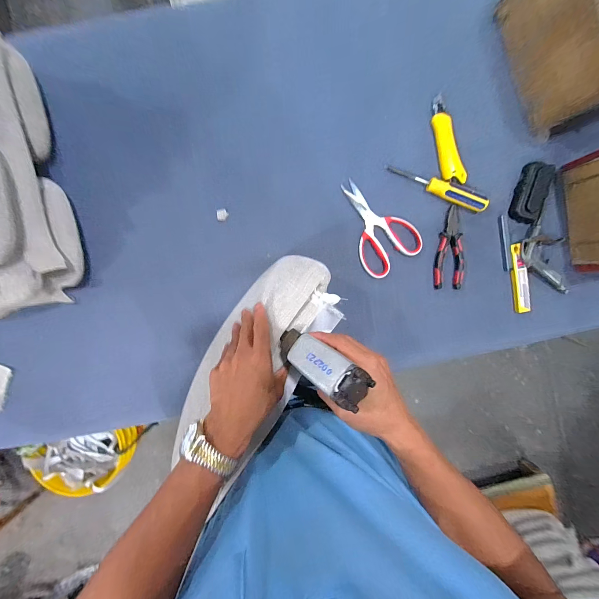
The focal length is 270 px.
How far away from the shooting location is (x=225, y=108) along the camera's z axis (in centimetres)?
49.3

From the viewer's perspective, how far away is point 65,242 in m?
0.461

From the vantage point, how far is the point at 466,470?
1409 mm

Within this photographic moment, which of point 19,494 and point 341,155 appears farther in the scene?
point 19,494

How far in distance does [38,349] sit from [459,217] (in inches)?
33.88

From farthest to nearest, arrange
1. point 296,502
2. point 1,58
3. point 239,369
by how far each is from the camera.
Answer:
point 1,58, point 239,369, point 296,502

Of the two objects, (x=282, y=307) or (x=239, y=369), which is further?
(x=282, y=307)

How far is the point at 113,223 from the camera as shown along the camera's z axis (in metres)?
0.513

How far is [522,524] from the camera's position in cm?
116.0

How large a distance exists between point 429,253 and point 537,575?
17.57 inches

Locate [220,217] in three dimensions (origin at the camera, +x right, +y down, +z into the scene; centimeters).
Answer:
(-15.1, -15.7, 52.0)

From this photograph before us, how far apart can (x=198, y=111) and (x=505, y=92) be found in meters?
0.566

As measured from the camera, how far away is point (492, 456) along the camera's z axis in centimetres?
138.5

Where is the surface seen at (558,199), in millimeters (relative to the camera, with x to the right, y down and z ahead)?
(498, -192, 525)

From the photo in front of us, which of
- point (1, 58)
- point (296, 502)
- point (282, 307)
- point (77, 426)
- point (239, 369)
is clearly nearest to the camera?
point (296, 502)

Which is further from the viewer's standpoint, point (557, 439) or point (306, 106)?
point (557, 439)

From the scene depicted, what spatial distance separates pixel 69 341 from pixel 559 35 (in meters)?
0.988

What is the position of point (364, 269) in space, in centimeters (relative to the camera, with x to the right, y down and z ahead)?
(12.6, -5.9, 53.0)

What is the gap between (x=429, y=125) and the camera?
0.511 meters

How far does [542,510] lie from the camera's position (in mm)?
1228

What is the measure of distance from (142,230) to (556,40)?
2.461 ft

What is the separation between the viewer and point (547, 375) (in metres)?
1.309

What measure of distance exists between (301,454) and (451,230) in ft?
1.557
